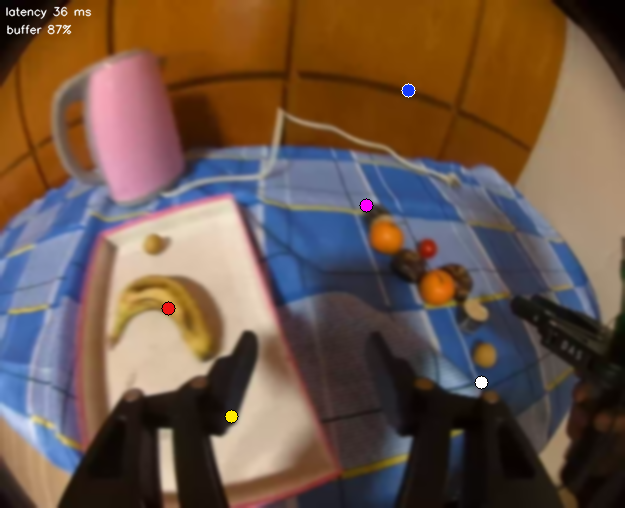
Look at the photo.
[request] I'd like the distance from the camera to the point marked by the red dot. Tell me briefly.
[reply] That's 17.5 centimetres.
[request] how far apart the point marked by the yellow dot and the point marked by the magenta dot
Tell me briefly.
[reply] Approximately 33.0 centimetres.
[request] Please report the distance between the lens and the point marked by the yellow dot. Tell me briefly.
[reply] Somewhere near 6.9 centimetres.
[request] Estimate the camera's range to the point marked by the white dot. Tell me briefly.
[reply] It's about 18.1 centimetres away.
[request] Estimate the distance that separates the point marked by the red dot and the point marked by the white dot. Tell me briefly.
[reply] Straight line: 30.6 centimetres.
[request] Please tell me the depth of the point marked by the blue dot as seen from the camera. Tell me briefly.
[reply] 36.7 centimetres from the camera.
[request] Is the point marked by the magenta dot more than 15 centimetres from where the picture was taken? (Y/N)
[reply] Y
